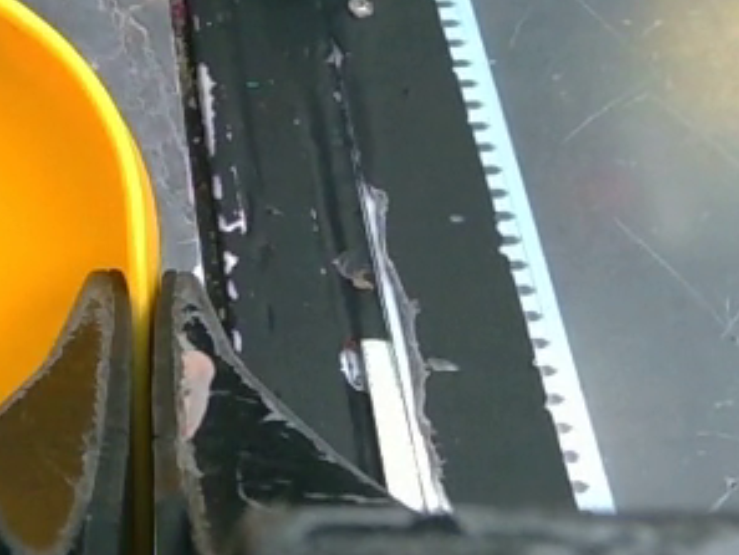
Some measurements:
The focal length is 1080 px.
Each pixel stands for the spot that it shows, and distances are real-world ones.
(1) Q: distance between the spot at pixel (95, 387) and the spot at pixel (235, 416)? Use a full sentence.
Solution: The distance from the spot at pixel (95, 387) to the spot at pixel (235, 416) is 14 mm.
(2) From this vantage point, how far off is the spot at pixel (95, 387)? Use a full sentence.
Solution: Measured from the camera, the spot at pixel (95, 387) is 98 mm away.
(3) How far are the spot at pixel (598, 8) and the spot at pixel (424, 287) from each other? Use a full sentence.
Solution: The Euclidean distance from the spot at pixel (598, 8) to the spot at pixel (424, 287) measures 170 mm.
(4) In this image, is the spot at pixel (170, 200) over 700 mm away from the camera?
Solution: no
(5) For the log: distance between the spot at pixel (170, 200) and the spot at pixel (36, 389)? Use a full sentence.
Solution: The direct distance between the spot at pixel (170, 200) and the spot at pixel (36, 389) works out to 344 mm.
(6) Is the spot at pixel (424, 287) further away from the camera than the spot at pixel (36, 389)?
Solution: yes
